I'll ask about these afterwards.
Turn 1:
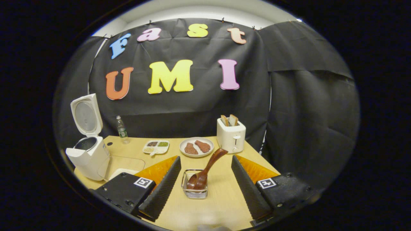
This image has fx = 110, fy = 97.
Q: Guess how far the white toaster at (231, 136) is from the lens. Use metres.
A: 0.471 m
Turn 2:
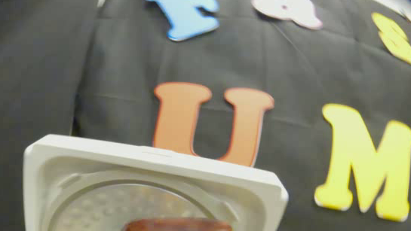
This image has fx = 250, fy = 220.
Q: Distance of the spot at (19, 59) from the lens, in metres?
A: 0.593 m
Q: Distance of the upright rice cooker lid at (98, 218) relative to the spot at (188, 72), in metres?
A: 0.583 m
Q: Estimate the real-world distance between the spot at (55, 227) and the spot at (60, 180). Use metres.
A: 0.044 m
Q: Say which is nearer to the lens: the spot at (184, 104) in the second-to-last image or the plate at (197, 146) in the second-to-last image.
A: the plate at (197, 146) in the second-to-last image
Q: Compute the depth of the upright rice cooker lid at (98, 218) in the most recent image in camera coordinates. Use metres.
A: 0.148 m
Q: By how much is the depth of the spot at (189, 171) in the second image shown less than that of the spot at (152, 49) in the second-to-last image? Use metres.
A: 0.437 m
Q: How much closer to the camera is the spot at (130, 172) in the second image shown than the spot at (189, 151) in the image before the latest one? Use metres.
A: 0.355 m
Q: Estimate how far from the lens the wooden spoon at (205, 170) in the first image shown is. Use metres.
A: 0.262 m
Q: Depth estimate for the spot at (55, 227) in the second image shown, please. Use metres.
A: 0.137 m
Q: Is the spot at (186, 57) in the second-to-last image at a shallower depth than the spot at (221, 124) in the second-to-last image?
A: no
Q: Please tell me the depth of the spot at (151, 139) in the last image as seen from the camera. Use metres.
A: 0.626 m
